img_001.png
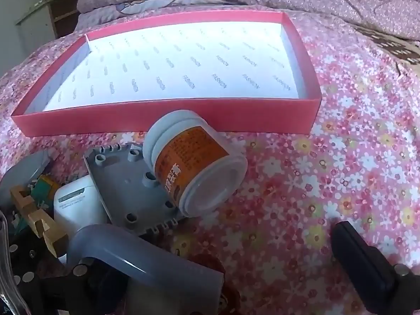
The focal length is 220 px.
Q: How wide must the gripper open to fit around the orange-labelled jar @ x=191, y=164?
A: 3.6 centimeters
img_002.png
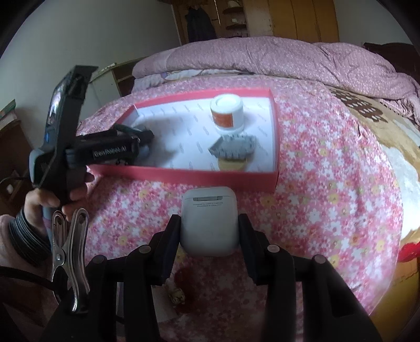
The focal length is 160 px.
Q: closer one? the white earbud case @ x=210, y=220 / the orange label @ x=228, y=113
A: the white earbud case
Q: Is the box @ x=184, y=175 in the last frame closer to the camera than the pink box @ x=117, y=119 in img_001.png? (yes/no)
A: no
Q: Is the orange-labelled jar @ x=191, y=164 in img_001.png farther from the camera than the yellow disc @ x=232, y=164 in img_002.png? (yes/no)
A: no
